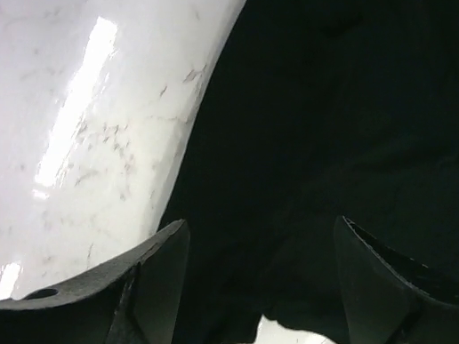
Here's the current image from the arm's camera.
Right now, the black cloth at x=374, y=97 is 182 millimeters from the gripper tips.
